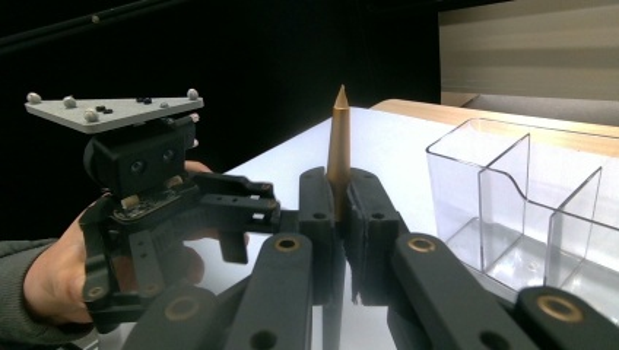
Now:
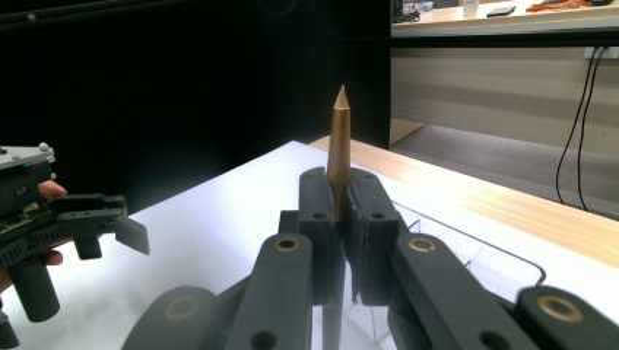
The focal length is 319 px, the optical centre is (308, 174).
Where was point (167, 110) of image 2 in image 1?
[218, 97]
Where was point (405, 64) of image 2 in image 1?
[453, 32]
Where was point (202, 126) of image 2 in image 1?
[251, 111]
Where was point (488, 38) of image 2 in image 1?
out of view
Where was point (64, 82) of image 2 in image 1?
[127, 77]
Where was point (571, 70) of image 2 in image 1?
out of view
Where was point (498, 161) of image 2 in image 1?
hidden
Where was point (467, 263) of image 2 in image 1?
[599, 172]
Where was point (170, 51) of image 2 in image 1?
[217, 39]
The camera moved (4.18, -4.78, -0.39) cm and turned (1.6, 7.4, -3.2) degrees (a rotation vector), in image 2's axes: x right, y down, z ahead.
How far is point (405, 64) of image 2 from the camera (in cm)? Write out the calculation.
In image 1: (453, 32)
Lens distortion: small
Without the rotation = (453, 32) rotated by (-1.6, -7.4, 3.2) degrees = (411, 56)
Disparity in y = 56 - 64 = -8 px, too small to triangulate
Estimated depth ≈ 160.6 cm
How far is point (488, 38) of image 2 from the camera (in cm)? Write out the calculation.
In image 1: out of view, so can't triangulate
Estimated depth ≈ 91.6 cm
